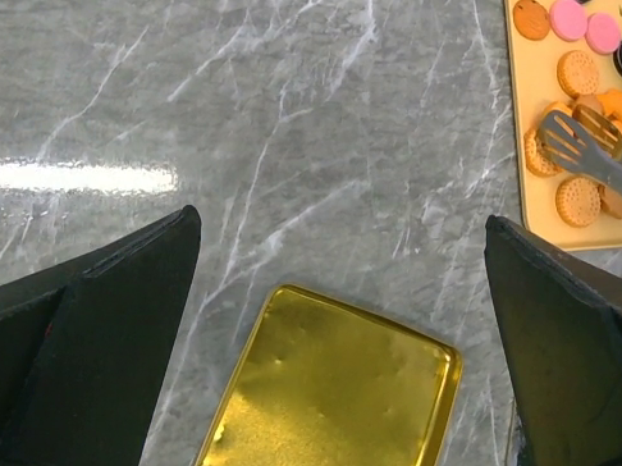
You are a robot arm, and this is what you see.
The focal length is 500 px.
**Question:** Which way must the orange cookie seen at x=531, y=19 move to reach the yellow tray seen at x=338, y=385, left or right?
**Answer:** Left

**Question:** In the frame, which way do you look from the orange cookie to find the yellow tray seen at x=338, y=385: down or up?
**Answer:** Down

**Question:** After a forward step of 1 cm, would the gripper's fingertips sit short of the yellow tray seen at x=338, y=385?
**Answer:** Yep

